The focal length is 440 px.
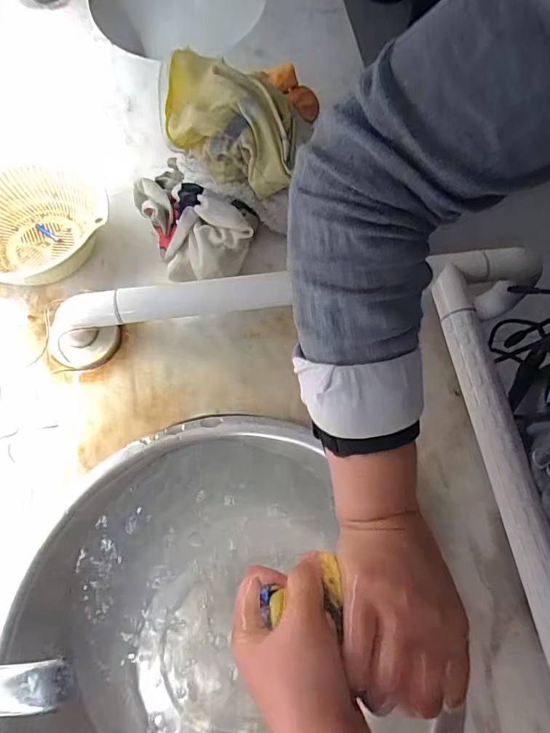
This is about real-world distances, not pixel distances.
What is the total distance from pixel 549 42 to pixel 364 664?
11.44 inches

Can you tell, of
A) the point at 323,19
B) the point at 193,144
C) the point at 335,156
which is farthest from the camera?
the point at 323,19

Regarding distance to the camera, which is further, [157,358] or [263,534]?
[157,358]

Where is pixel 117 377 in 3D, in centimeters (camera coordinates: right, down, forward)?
(-17.3, 1.2, 48.7)

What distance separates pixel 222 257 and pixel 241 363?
11.8cm

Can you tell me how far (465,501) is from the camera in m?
0.440

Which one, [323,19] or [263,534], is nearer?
[263,534]

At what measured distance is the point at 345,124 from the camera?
0.732ft

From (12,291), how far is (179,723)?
1.586ft

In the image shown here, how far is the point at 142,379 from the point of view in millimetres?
486

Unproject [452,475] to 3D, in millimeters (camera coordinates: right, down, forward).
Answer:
(179, 110, 447)

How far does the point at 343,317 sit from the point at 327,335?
0.015m

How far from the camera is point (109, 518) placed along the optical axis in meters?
0.439

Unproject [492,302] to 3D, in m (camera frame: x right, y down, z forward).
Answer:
(0.271, -0.079, 0.551)

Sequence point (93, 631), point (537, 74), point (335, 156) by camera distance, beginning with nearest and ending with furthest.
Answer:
point (537, 74) → point (335, 156) → point (93, 631)

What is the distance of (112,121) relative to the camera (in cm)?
66.4

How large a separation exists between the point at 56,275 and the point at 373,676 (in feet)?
1.615

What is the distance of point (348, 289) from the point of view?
0.247 metres

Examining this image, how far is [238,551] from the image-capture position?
435 mm

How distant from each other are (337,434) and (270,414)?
0.666 feet

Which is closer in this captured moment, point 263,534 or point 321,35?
point 263,534

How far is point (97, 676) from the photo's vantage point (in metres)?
0.396

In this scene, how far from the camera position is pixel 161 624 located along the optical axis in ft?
1.373
